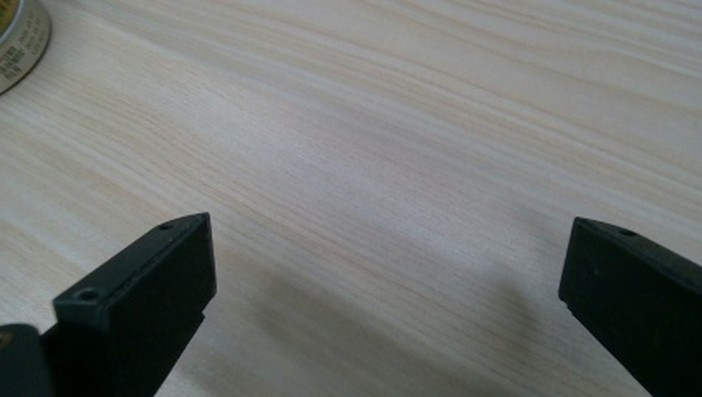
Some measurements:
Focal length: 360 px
Tell me the distance from the viewpoint to the spot at pixel column 568, row 330. In cm, please.

10.4 centimeters

Is distance camera to the spot at pixel column 214, row 354 smaller than 7.2 centimeters?

No

How far does the camera sit from the spot at pixel column 365, row 293? In cm, please.

10.9 centimeters

For this image, determine the depth of the spot at pixel column 295, row 290. In cm, please.

11.0 centimeters

The spot at pixel column 487, row 119 vs the spot at pixel column 379, row 323: how much deeper into the scene is the first? In cm, please.

2.5 centimeters

What depth would a depth sensor at the camera report for the spot at pixel column 287, row 229? In cm, please.

11.7 centimeters

